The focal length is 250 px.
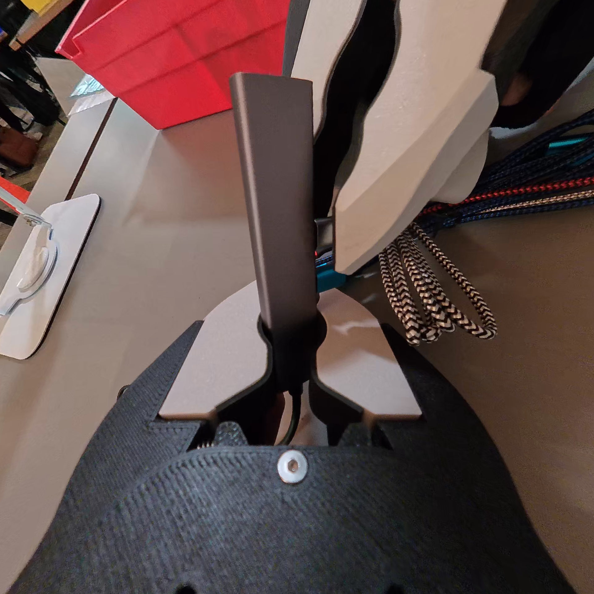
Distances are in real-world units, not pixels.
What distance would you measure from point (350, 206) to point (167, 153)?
32.9cm

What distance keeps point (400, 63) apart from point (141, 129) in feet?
1.402

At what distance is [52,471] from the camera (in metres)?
0.213

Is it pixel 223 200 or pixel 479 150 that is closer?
pixel 479 150

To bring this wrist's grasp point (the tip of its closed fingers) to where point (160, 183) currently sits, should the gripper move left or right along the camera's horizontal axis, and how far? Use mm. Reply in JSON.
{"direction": "left", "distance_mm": 158}

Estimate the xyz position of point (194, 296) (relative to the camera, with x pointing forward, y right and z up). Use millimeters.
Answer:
(211, -87, 0)

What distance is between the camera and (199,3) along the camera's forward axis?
0.186 metres

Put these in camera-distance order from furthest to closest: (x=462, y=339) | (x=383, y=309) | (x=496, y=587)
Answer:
(x=383, y=309), (x=462, y=339), (x=496, y=587)

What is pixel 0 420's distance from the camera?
269mm

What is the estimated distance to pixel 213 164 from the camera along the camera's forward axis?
0.851 feet

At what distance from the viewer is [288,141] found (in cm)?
6.6

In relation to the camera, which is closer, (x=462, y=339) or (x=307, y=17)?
(x=307, y=17)

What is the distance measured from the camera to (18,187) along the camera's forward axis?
212.9cm

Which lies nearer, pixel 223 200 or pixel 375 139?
pixel 375 139

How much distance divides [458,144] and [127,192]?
0.372 m

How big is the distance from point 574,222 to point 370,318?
11.9 centimetres

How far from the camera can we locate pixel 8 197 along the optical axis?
0.999 ft

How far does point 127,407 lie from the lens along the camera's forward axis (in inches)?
2.58

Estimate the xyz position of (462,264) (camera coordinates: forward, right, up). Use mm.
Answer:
(136, 90, 17)

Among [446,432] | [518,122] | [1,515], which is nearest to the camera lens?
[446,432]

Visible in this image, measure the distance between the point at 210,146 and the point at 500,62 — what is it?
0.285 m

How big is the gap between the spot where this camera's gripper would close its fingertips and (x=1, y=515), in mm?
339

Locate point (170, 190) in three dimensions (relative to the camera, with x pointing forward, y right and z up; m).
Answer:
(0.277, -0.140, 0.119)

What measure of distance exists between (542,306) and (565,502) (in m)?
0.078

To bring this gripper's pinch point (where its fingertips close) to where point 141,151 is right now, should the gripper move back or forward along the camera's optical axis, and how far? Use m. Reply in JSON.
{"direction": "forward", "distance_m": 0.192}

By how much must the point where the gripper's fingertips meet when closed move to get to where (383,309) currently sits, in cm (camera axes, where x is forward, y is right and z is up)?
(0.1, 5.2, -1.7)

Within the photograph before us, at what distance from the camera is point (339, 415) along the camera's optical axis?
7.0 cm
